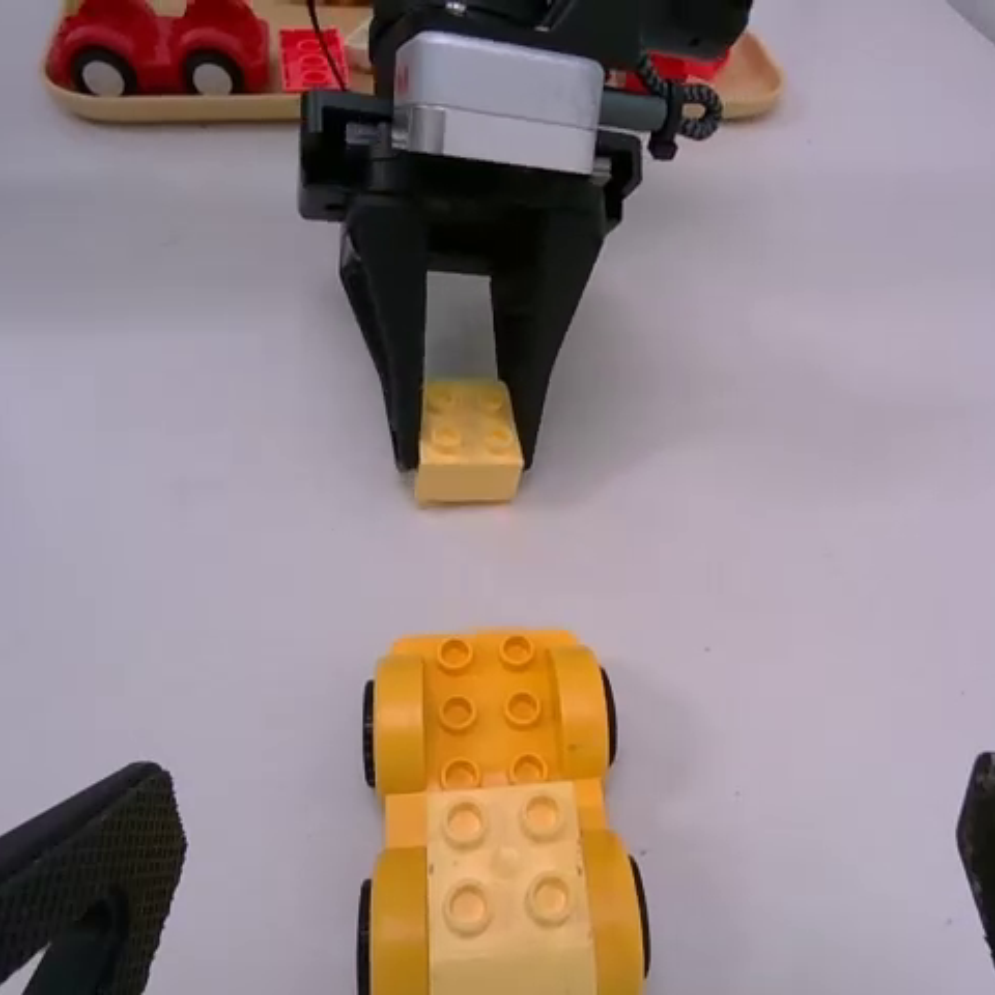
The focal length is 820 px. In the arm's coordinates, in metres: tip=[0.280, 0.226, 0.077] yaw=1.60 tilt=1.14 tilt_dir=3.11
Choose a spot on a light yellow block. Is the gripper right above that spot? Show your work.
Light yellow block: at (510, 882)
Where the gripper would land: (523, 946)
Gap right in the picture ≈ -0.003 m
Gap up in the picture ≈ 0.011 m
Picture right, in the arm's axes = (cos(yaw), sin(yaw)) = (cos(1.60), sin(1.60)) = (-0.029, 1.000)
Picture up, in the arm's axes = (-sin(yaw), cos(yaw)) = (-1.000, -0.029)
Move = gap right × picture right + gap up × picture up = -0.003 × (-0.029, 1.000) + 0.011 × (-1.000, -0.029) = (-0.011, -0.003) m
New position = tip + move = (0.280, 0.226) + (-0.011, -0.003) = (0.269, 0.223) m
Distance to move = √((-0.011)² + (-0.003)²) = 0.011 m
Lined up (within 0.02 m)? 0.011 < 0.02, so yes
